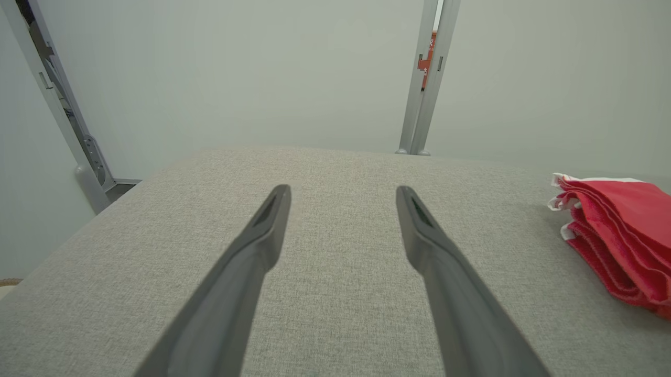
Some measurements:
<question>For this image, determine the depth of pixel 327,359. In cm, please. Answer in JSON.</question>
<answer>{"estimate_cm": 17.2}</answer>
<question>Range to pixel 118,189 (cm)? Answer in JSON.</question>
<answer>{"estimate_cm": 89.5}</answer>
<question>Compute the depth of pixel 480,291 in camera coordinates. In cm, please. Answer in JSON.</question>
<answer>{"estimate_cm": 6.3}</answer>
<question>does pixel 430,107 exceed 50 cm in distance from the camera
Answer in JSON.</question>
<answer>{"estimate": true}</answer>
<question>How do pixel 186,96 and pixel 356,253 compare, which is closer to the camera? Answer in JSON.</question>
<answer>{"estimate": "pixel 356,253"}</answer>
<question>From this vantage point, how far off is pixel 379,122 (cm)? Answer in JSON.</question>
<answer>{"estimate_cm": 73.1}</answer>
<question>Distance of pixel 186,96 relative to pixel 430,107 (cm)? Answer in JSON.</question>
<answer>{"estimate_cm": 68.4}</answer>
